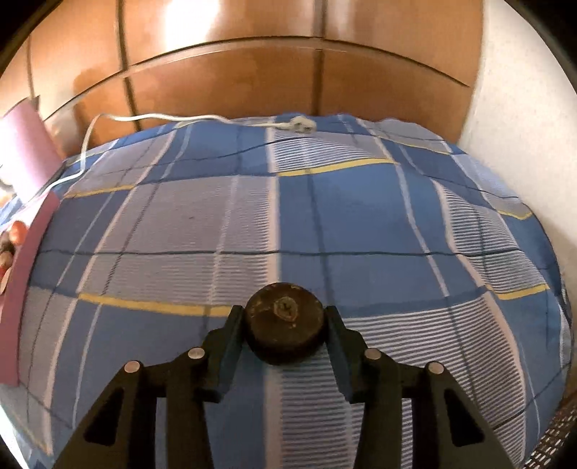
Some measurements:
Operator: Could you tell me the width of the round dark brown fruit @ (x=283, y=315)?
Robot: 37mm
